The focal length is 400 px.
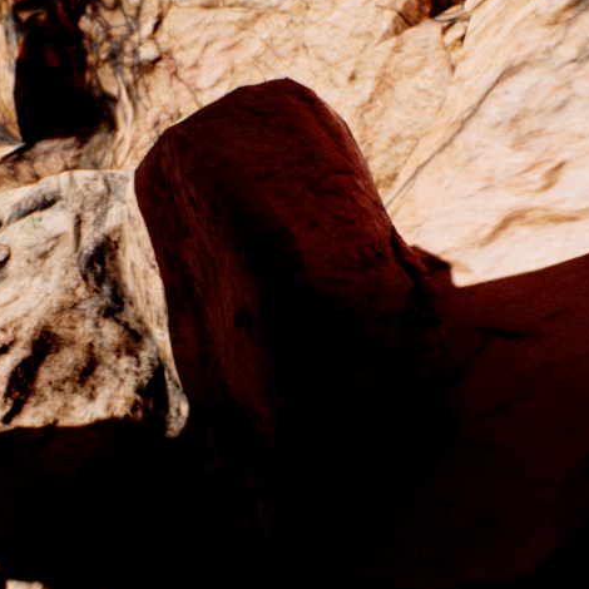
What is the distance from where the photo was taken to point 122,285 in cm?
577

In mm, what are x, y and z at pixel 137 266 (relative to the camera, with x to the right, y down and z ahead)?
(-1970, -332, 5210)

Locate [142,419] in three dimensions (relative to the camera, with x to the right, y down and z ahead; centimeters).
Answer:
(-189, 157, 499)

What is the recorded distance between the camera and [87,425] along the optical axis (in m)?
4.70

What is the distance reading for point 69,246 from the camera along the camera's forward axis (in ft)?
19.6

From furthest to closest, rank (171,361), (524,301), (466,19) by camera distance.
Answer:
(466,19)
(171,361)
(524,301)

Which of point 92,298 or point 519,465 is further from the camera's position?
point 92,298

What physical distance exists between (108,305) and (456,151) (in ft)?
23.2

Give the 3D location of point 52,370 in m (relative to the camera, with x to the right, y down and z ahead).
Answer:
(-2.96, 0.95, 5.00)

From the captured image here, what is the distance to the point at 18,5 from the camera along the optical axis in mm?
13562

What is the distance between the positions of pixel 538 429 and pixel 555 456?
274 millimetres

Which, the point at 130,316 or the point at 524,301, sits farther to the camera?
the point at 130,316

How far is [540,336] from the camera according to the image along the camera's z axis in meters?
3.89

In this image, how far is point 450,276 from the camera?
5.42 meters

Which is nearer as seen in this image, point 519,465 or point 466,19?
point 519,465

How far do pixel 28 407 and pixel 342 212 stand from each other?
4231 millimetres

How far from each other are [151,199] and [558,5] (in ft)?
30.8

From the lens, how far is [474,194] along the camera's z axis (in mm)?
6668

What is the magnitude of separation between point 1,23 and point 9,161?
4.29m

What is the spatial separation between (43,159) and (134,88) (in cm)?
381

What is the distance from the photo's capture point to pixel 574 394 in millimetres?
3266

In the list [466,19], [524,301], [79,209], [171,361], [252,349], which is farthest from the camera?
[466,19]

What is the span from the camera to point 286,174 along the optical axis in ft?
9.91
